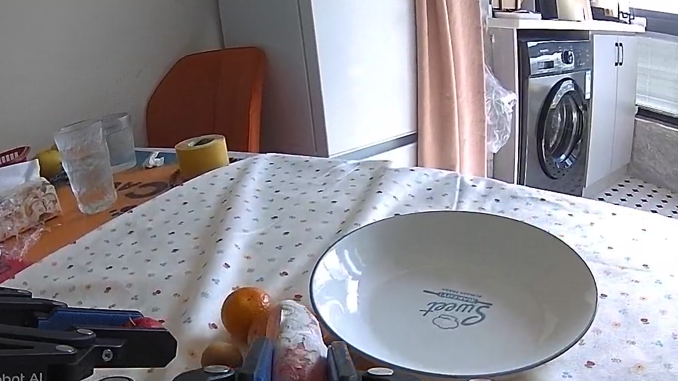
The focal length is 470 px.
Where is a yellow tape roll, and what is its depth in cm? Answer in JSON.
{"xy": [204, 153], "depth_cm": 68.8}
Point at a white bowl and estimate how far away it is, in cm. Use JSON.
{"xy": [433, 294], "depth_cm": 35.7}
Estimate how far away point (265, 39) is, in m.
1.247
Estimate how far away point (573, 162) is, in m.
1.865
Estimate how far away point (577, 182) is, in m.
1.932
